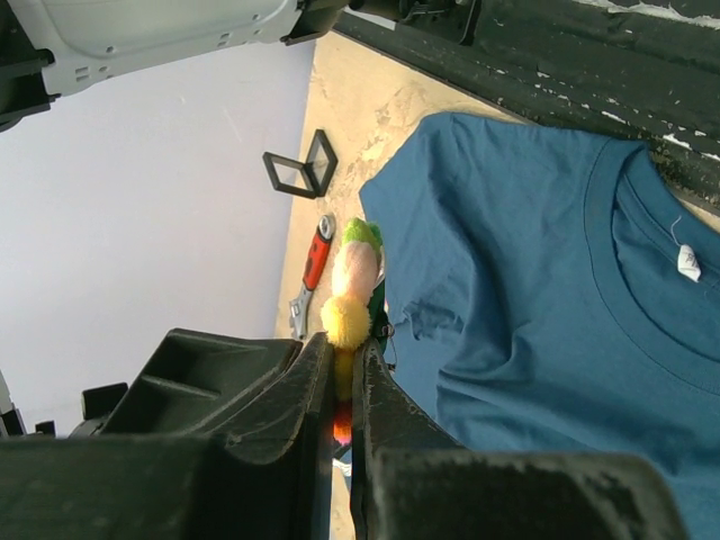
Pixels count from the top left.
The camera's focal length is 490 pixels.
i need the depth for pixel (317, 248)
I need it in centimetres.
71.0 cm.
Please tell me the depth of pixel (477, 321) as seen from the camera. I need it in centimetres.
38.0 cm.
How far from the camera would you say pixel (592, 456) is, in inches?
1.3 in.
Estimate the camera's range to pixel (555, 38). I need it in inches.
13.5 in.
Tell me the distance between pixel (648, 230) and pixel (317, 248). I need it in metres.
0.481 m.
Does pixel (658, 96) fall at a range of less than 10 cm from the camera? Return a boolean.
False
